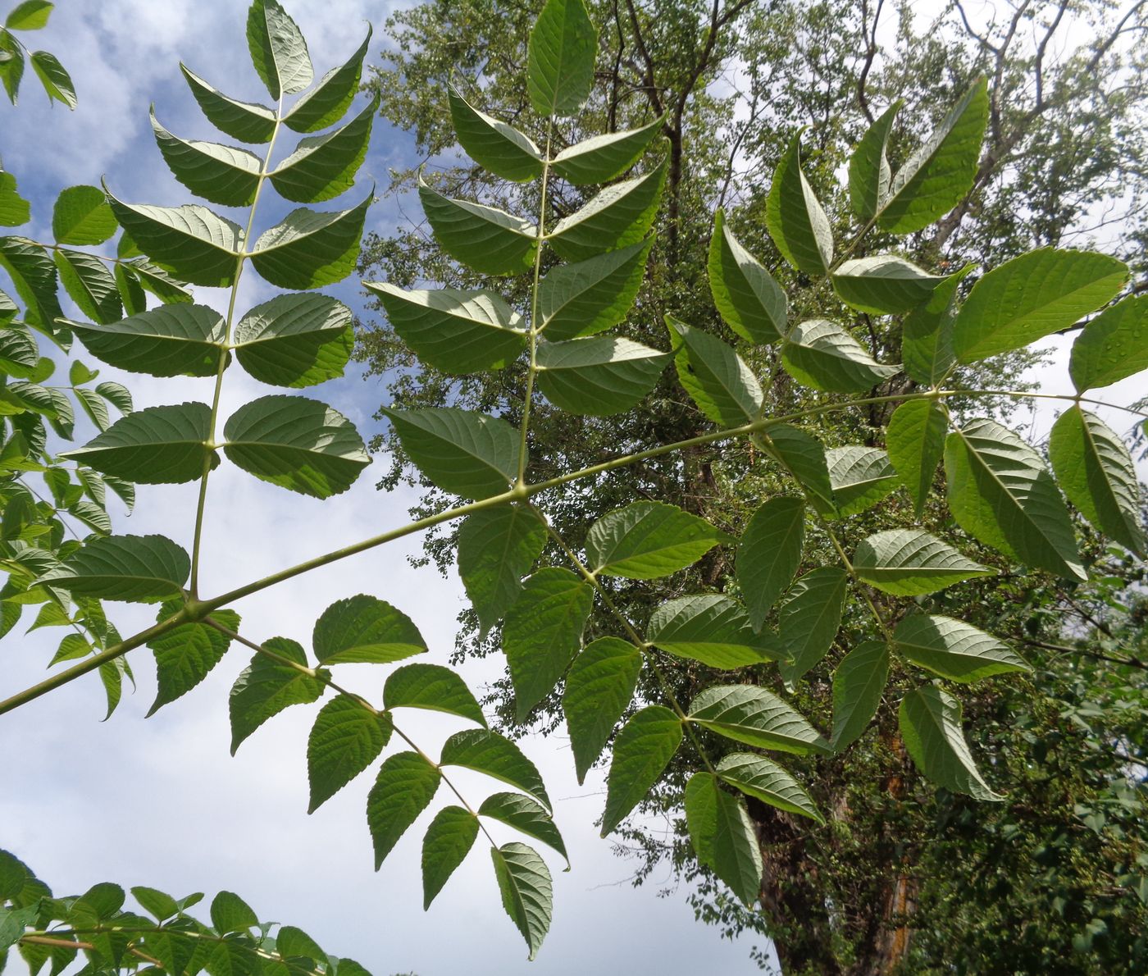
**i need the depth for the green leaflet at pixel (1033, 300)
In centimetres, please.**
Estimated at 55.6 centimetres.

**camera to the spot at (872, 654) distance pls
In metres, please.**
0.627 metres from the camera.

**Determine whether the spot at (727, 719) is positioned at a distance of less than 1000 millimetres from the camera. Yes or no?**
Yes.

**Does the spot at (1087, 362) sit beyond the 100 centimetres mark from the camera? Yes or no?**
No.

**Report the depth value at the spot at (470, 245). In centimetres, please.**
It's 58.9 centimetres away.

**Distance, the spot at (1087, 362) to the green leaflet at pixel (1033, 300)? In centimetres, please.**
Roughly 4.7 centimetres.

